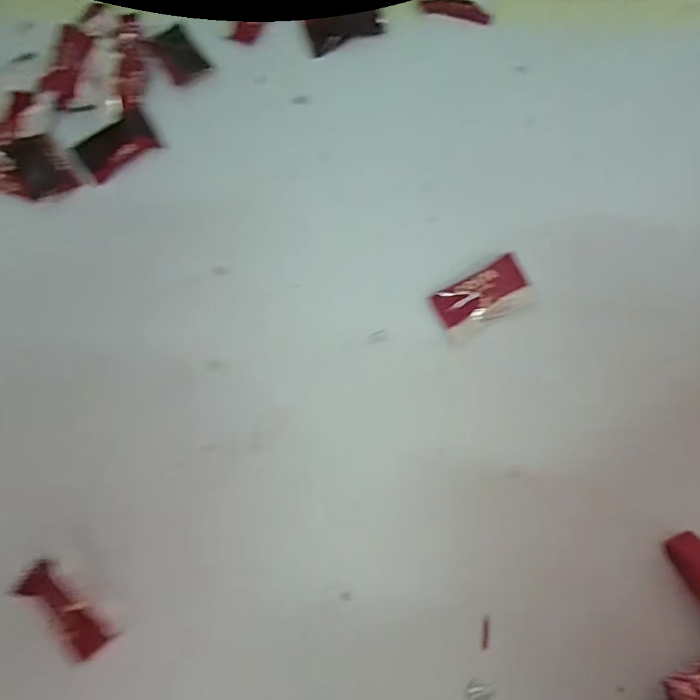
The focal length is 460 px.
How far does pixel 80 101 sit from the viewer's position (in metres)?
0.364

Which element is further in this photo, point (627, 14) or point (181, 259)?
point (627, 14)

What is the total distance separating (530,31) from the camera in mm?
374

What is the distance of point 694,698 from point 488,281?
23.5 centimetres

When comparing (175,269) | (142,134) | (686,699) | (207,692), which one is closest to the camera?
(686,699)

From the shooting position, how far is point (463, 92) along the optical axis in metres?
0.370

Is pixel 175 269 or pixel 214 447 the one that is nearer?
pixel 214 447

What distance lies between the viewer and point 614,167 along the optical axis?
33.4 centimetres

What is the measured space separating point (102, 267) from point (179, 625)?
0.239 meters

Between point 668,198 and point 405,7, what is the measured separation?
0.262 meters

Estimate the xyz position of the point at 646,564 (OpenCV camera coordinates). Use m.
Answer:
(0.174, 0.126, 0.269)

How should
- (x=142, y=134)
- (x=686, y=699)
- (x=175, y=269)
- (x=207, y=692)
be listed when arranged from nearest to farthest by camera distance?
1. (x=686, y=699)
2. (x=207, y=692)
3. (x=175, y=269)
4. (x=142, y=134)

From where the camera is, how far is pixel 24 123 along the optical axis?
1.186 ft

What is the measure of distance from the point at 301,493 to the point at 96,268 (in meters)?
0.213

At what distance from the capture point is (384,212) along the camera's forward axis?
1.133ft

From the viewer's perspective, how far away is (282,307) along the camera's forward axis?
12.65 inches

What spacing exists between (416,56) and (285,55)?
4.29 inches

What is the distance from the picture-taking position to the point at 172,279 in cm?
32.1

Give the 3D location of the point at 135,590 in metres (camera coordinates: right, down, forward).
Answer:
(-0.124, 0.140, 0.266)

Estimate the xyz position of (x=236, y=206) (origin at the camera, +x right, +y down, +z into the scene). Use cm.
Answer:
(-8.5, -10.8, 34.3)

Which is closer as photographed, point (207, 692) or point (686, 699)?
point (686, 699)

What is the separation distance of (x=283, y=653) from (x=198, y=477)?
116 millimetres

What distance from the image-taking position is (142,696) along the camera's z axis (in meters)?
0.253
